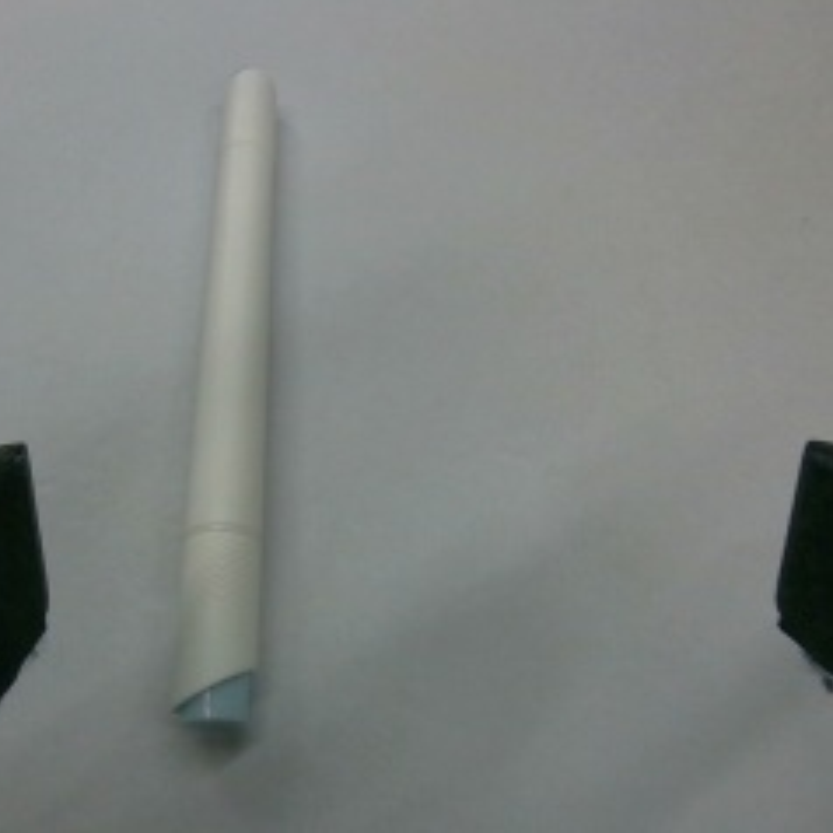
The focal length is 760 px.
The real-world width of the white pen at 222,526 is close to 12 millimetres.
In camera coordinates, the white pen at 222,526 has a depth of 124 millimetres.
